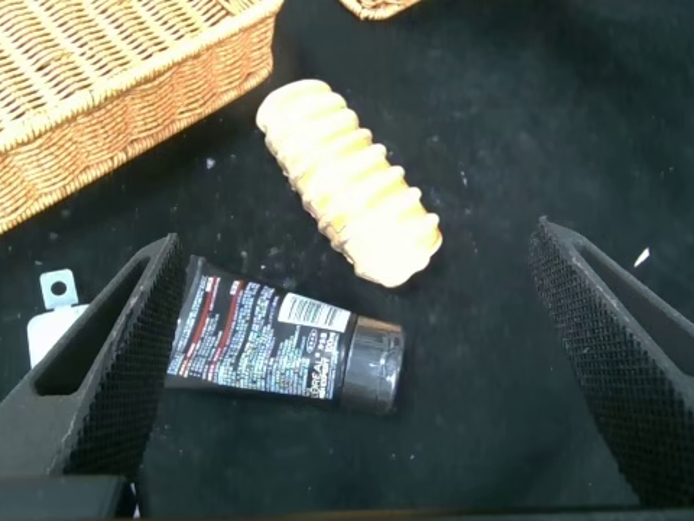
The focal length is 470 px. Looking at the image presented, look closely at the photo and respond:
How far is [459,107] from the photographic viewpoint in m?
0.364

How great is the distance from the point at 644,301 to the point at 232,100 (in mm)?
288

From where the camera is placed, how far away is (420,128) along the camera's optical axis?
1.142 ft

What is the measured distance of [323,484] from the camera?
0.821 feet

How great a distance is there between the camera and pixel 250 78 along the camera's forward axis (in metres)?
0.318

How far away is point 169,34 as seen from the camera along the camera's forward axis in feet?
1.034

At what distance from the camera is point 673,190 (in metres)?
0.389

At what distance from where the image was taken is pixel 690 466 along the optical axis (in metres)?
0.073

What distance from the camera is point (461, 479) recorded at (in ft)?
0.883

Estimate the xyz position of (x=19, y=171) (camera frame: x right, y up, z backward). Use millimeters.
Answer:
(-165, 45, -224)

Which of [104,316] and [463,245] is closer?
[104,316]

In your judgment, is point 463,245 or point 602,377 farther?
point 463,245

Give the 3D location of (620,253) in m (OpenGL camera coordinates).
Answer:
(0.201, 0.005, -0.354)

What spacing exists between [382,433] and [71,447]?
0.223 m

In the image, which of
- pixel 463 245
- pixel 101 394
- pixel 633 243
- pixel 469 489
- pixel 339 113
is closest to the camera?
pixel 101 394

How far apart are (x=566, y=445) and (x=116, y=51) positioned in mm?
381

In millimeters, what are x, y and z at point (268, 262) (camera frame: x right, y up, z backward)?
(-49, -1, -285)

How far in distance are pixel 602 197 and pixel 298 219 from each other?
0.780 feet

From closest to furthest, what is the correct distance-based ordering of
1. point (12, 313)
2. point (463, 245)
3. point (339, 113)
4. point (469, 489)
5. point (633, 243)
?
point (12, 313) → point (469, 489) → point (339, 113) → point (463, 245) → point (633, 243)

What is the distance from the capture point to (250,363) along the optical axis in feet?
0.776

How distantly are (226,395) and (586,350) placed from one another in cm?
20.1

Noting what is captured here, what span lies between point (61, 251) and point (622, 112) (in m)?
0.440

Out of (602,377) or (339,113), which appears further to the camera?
(339,113)
